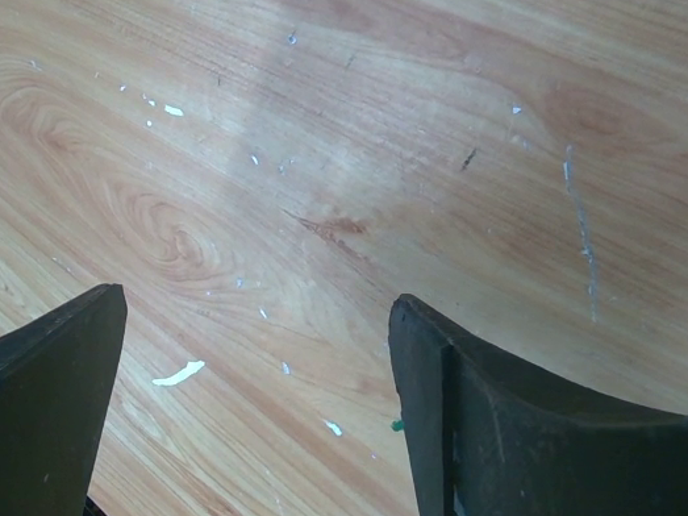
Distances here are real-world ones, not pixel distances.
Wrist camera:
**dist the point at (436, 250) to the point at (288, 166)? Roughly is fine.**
It's about 54 millimeters.

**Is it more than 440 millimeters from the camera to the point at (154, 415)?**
No.

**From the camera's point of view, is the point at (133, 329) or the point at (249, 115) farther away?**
The point at (133, 329) is farther.

